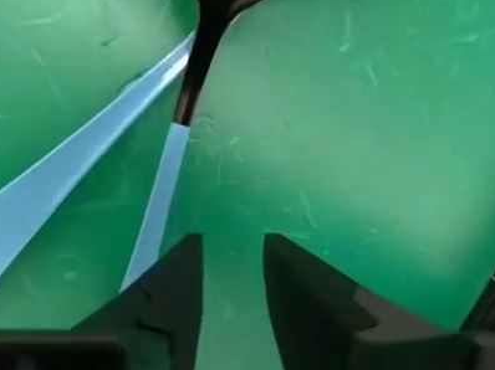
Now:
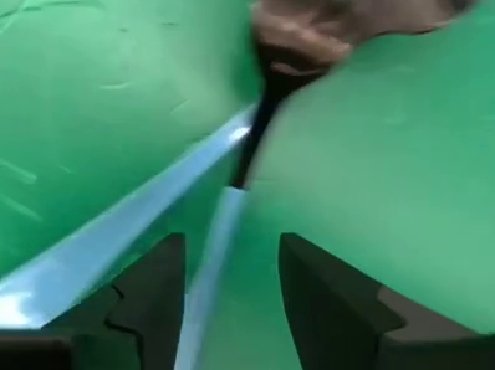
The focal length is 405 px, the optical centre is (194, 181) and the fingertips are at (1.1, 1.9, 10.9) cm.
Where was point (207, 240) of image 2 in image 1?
[155, 180]
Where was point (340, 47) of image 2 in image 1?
out of view
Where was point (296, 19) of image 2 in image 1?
out of view
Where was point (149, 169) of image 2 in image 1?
[87, 110]
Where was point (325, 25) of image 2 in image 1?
out of view
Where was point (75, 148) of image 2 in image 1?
[2, 90]
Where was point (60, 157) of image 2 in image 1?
out of view
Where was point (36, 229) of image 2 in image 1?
out of view
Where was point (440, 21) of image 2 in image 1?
out of view
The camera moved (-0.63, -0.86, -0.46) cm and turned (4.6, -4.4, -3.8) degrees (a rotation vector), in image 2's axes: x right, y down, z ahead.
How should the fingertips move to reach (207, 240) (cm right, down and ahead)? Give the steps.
Match in image 1: (155, 180)
Lens distortion: small
Corrected for the turn = (155, 180) rotated by (-4.6, 4.4, 3.8) degrees = (185, 211)
Shift in y = 211 − 240 = -29 px
Pixels from centre = 211 − 181 = 30 px
Depth = (focal length × move down − pixels from centre × move ahead) / shift = (405 × (-0.86) − 30 × (-0.46)) / (-29) = (-348.3 − (-13.8)) / (-29) = -334.5 / (-29) = 11.5 cm
Right of the camera = (x − centre x) × depth / focal length = (207 − 194) × 11.5 / 405 = 0.4 cm
Down from the camera = (y − centre y) × depth / focal length = (240 − 181) × 11.5 / 405 = 1.7 cm
From the fingertips = (right, down, depth) − fingertips = (0.4, 1.7, 11.5) − (1.1, 1.9, 10.9) = (-0.7, -0.2, 0.6) cm
Would closing now pinch that exact spot? maybe
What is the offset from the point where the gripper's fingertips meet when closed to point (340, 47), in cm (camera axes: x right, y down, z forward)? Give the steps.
Match in image 1: out of view, so can't triangulate
Estimated depth ≈ 10.1 cm
Right of the camera = (x − centre x) × depth / focal length = (340 − 194) × 10.1 / 405 = 3.6 cm
Down from the camera = (y − centre y) × depth / focal length = (47 − 181) × 10.1 / 405 = -3.3 cm
From the fingertips = (right, down, depth) − fingertips = (3.6, -3.3, 10.1) − (1.1, 1.9, 10.9) = (2.5, -5.2, -0.8) cm
Would closing now pinch that exact spot? no
